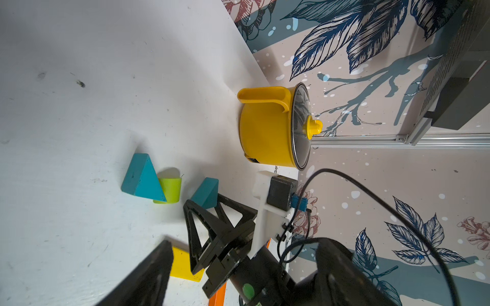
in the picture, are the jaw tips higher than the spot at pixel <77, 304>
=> Yes.
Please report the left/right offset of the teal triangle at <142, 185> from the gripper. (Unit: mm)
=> Left: 105 millimetres.
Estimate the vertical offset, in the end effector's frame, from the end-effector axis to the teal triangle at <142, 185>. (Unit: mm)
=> Down: 23 millimetres.
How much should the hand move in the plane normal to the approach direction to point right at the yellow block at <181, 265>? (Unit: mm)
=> Left: 86 millimetres, down: 152 millimetres.
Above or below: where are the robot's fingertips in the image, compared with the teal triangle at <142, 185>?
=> Below.
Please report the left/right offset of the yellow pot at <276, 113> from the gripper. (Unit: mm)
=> Right: 60 millimetres.
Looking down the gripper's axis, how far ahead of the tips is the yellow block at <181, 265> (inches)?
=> 3.2 inches.
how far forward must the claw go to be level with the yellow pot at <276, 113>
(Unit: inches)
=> 9.9 inches.
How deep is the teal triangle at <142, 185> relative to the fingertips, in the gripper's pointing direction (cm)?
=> 8.0 centimetres.
